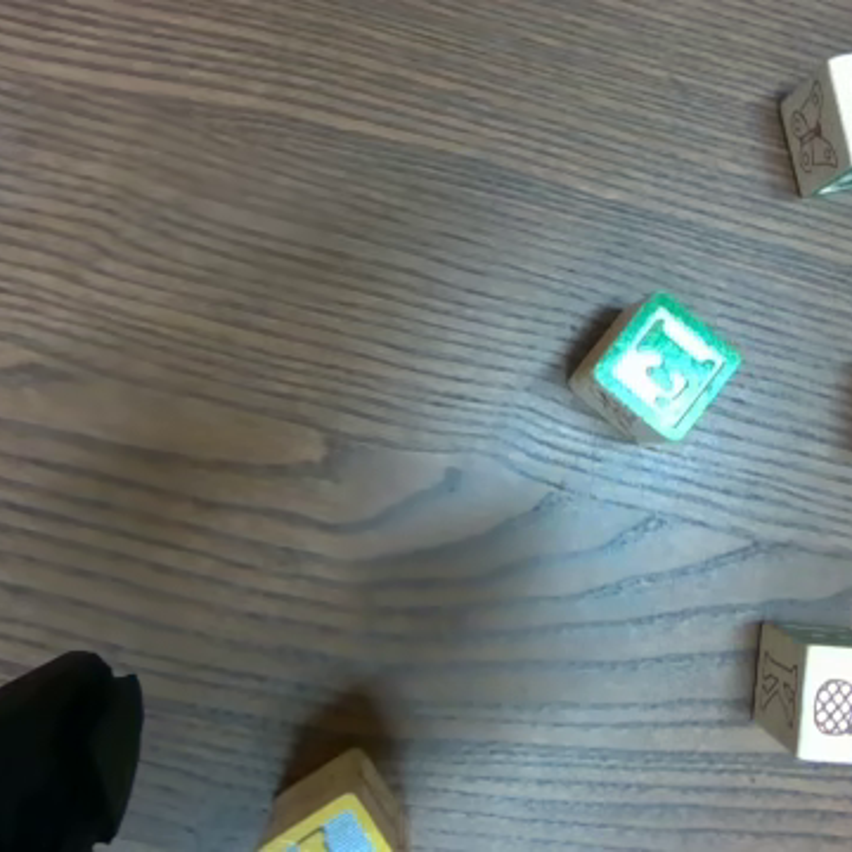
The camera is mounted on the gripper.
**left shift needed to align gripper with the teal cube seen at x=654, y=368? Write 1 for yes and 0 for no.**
0

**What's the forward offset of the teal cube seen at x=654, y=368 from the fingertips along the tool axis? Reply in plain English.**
The teal cube seen at x=654, y=368 lies ahead of the gripper tips, along the gripper axis, by 11.7 centimetres.

